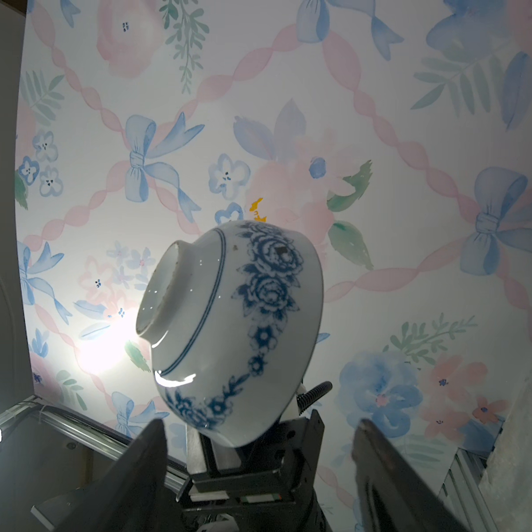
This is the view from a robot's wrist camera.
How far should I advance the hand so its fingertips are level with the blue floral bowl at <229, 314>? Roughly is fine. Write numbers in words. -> Three centimetres.
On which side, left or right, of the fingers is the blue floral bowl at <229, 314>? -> Left.
